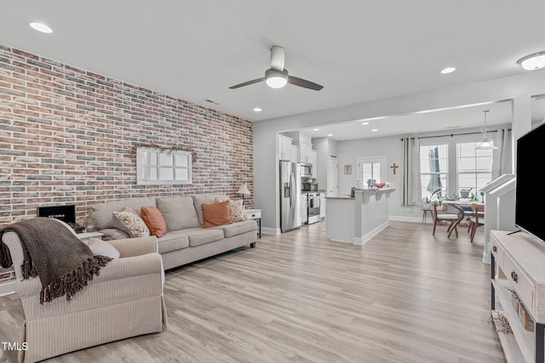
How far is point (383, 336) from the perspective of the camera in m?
2.07

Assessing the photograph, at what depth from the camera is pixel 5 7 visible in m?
2.27

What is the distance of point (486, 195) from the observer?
161 inches

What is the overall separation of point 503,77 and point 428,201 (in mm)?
4746

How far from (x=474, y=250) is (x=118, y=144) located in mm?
6134

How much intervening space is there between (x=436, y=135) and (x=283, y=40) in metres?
6.80

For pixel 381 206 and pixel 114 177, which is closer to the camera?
pixel 114 177

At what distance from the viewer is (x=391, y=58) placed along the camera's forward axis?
3236 mm

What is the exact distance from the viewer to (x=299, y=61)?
131 inches

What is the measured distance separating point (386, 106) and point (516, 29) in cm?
217

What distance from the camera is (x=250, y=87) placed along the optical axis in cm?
415

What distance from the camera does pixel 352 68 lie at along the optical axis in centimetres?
353

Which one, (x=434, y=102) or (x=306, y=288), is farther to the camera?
(x=434, y=102)

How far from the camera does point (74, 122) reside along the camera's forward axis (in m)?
3.44

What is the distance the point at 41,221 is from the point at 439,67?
181 inches

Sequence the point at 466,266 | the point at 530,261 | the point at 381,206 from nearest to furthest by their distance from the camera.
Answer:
the point at 530,261, the point at 466,266, the point at 381,206

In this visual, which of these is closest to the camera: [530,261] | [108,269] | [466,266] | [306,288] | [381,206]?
[530,261]

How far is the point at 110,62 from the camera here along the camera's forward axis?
3326 millimetres

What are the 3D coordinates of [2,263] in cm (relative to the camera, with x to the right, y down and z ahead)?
(-191, 59, 187)

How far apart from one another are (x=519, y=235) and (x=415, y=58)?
2270 mm

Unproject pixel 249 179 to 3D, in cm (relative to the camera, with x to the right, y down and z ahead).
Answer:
(-57, -4, 639)

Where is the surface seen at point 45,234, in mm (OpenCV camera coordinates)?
(-1638, 381, 1898)

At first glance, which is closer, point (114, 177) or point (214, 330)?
point (214, 330)
